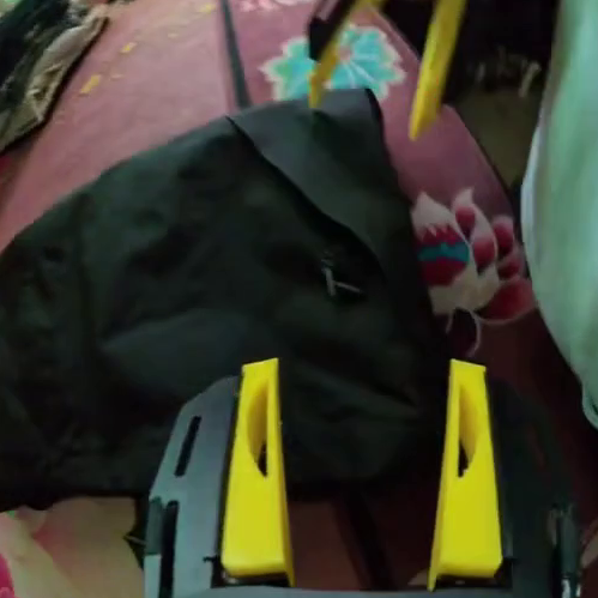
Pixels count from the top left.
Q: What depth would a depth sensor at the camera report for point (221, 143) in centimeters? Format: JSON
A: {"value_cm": 26.6}
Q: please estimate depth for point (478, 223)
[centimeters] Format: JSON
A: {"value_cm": 24.7}
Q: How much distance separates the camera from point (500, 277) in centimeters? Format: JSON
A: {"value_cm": 23.0}
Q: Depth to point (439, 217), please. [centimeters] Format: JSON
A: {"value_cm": 25.7}
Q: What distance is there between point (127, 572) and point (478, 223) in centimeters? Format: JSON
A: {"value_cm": 48.6}
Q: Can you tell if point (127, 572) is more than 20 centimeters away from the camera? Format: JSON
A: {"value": true}
